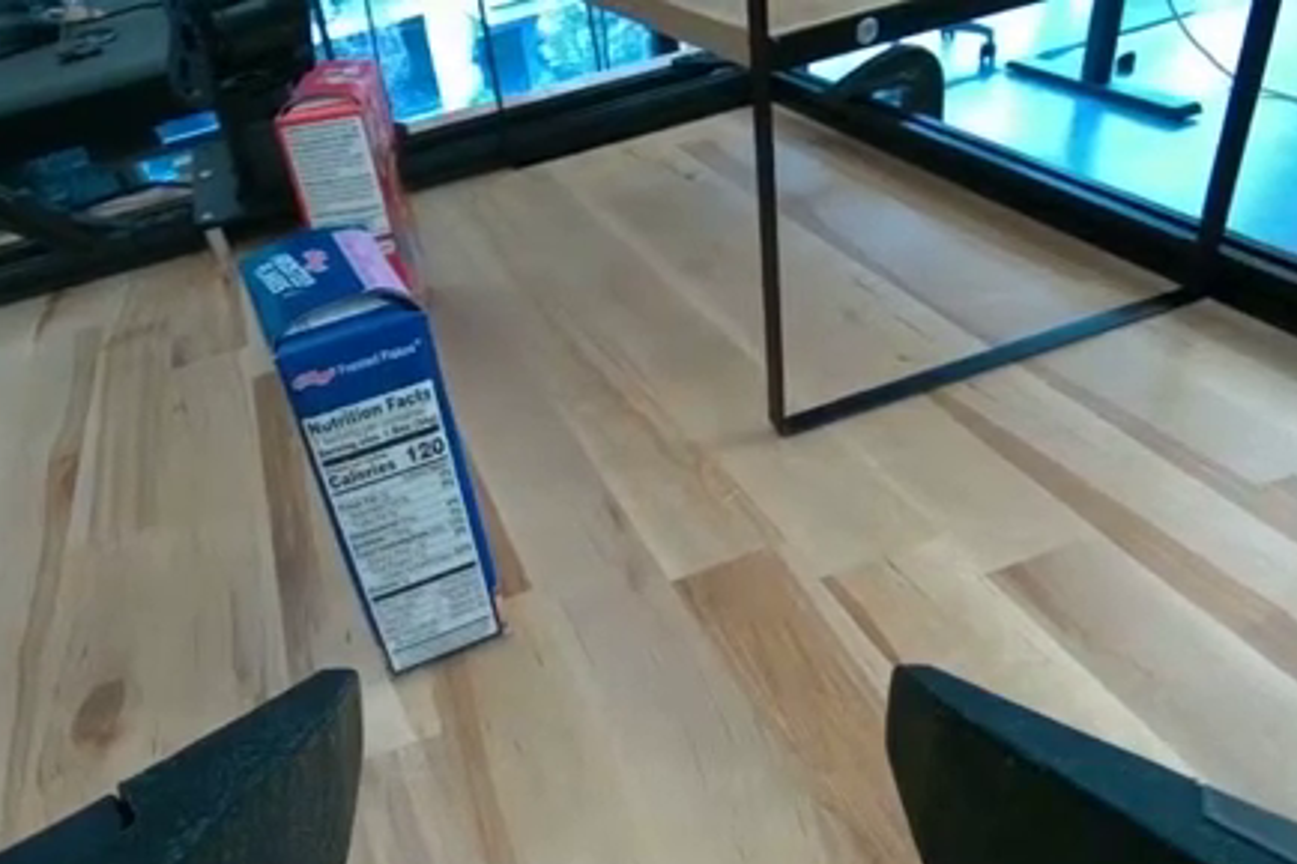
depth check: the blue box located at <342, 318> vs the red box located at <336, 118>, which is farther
red box

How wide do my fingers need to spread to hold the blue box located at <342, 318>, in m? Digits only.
0.039

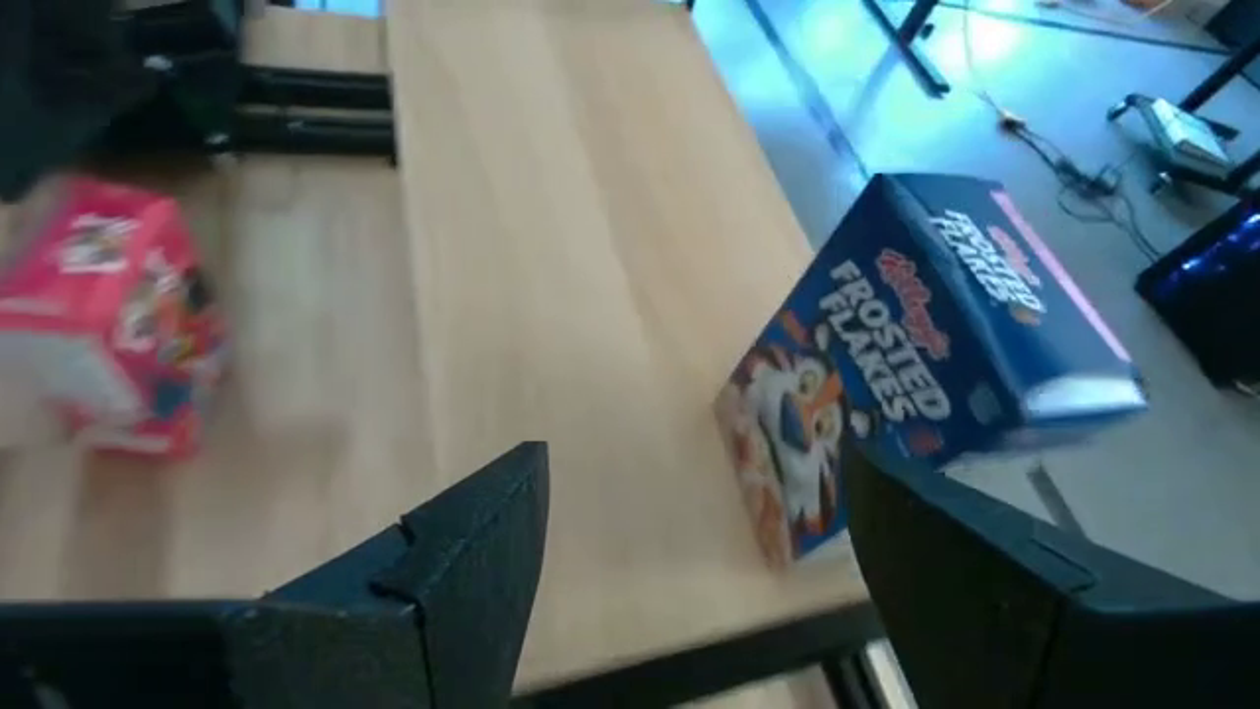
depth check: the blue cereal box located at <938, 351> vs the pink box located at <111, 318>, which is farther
pink box

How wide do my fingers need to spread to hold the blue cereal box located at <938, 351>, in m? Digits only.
0.070

